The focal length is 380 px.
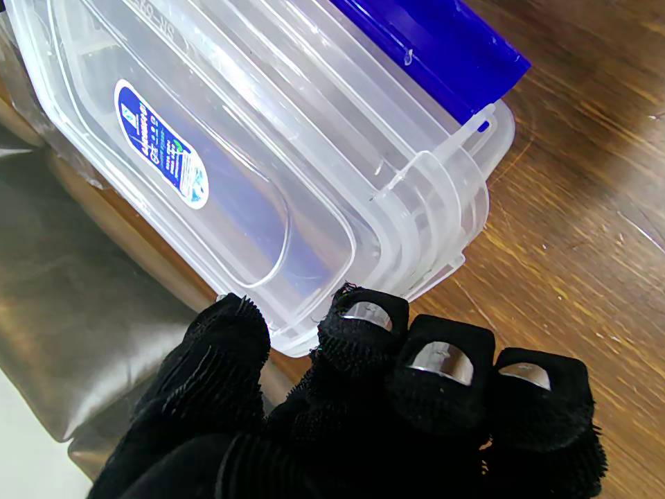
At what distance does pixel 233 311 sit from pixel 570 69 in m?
0.128

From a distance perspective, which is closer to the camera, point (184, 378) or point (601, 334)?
point (184, 378)

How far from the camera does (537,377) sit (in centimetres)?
9.2

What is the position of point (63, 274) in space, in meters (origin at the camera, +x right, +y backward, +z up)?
(-0.329, -0.446, -0.030)

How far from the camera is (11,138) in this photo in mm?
536

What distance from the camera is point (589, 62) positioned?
11.8cm

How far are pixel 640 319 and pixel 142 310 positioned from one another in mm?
470

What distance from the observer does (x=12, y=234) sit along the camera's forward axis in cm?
45.3

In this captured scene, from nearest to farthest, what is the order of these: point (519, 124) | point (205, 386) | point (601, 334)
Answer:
point (205, 386)
point (519, 124)
point (601, 334)

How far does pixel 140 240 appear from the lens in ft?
1.625

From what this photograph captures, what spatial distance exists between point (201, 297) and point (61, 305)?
0.156 meters

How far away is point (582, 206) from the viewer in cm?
14.1

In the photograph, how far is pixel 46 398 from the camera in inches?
14.46

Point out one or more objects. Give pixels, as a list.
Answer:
- container [246, 159]

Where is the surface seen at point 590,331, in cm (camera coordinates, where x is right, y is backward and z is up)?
(11.1, -16.5, -3.6)

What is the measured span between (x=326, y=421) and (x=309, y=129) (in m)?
0.081

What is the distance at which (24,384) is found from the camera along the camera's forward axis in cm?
36.8

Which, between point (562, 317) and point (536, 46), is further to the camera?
point (562, 317)
